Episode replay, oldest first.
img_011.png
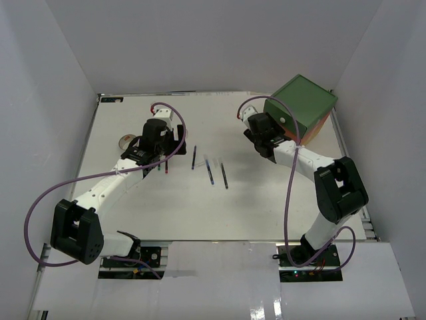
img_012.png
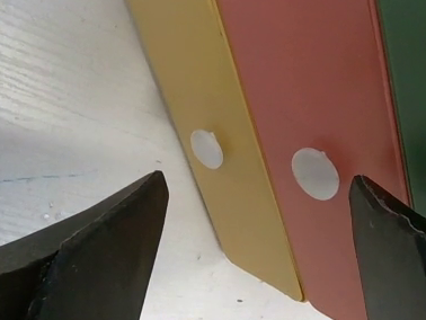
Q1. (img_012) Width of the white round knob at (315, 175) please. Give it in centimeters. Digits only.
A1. 2.2

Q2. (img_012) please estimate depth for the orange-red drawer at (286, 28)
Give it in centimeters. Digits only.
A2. 14.9

